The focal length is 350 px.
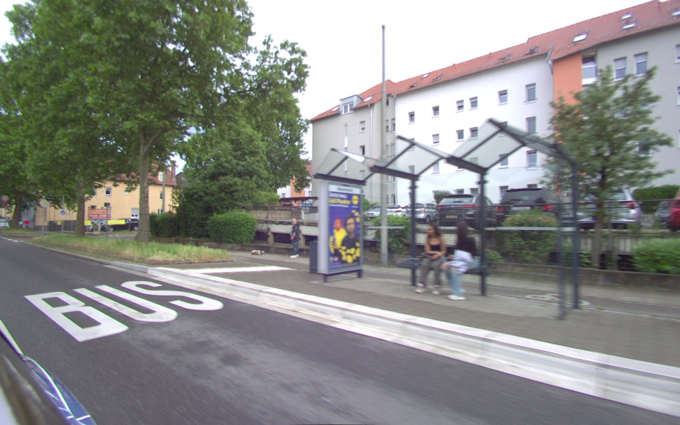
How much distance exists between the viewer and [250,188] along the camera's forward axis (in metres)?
23.0

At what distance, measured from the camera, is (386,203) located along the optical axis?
12440mm

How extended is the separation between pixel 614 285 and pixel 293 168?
3697cm

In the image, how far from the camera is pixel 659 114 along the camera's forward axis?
9.51m

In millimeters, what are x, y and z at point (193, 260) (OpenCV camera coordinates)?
(-4598, 1538, 11478)

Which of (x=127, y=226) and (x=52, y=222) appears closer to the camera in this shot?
(x=127, y=226)

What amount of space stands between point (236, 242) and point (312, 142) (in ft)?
87.7

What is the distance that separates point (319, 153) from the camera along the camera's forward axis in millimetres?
43217

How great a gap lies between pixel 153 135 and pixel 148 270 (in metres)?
7.22

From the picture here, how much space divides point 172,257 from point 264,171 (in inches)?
673

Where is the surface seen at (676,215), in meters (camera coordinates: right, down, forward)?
(9.51, 0.11, 9.83)

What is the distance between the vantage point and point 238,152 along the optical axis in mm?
27100

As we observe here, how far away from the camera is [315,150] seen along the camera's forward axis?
4379cm

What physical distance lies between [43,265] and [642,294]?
16.8 meters

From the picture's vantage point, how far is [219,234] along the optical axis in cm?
2052

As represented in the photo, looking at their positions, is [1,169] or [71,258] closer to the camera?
[71,258]

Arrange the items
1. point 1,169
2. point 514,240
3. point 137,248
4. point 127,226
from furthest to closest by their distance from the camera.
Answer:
point 127,226 → point 1,169 → point 137,248 → point 514,240

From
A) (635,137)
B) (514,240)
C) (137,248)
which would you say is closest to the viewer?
(635,137)

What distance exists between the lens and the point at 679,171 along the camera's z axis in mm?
8508

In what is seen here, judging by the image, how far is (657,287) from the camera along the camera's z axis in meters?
7.96

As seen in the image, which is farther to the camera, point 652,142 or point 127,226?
point 127,226

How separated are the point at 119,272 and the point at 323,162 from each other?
3396 centimetres

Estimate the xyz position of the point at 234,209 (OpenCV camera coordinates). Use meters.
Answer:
(-5.72, -0.08, 20.24)
